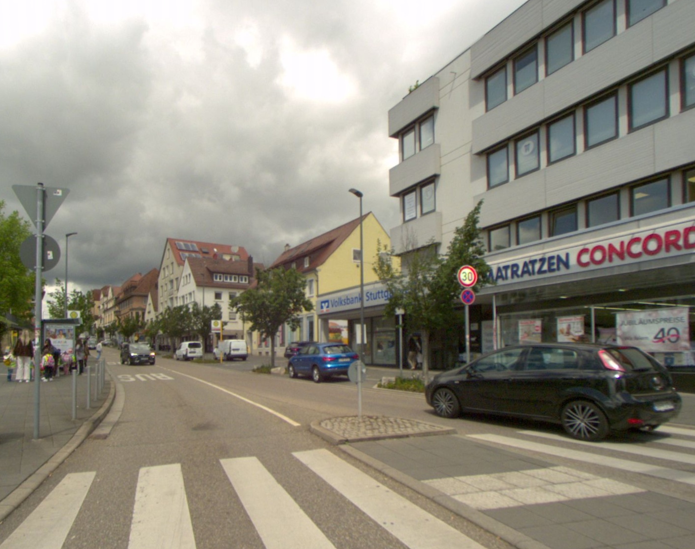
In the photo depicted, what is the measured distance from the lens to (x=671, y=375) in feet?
21.6

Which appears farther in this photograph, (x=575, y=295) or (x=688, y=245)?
(x=575, y=295)

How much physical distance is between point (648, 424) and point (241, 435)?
5820 mm

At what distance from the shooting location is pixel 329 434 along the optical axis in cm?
725

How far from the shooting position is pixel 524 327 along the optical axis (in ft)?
57.3

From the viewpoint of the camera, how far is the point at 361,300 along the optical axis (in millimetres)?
24952

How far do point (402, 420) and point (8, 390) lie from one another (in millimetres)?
12021

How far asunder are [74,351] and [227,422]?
1410 centimetres

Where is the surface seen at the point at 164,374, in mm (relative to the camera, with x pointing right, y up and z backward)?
(-9559, -5059, -21446)

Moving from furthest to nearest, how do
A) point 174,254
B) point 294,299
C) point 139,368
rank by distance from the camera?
point 174,254 > point 139,368 > point 294,299

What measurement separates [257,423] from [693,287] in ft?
38.7

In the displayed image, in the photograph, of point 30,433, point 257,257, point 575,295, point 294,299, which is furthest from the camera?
point 257,257

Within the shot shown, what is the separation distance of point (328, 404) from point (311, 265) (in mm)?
30274

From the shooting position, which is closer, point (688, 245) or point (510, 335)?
point (688, 245)

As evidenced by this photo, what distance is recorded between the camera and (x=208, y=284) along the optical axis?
56.0m

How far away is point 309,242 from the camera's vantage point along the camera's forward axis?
51286 mm

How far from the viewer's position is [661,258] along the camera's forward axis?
14.1 metres

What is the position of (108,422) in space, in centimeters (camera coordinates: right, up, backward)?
(-519, -313, -861)

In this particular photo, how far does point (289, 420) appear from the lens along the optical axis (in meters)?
8.94

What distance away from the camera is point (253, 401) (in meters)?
12.3

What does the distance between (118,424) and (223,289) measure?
50517 mm

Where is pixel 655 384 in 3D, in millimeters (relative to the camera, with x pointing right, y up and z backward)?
(3852, -1476, -6558)

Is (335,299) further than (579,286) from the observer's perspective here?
Yes
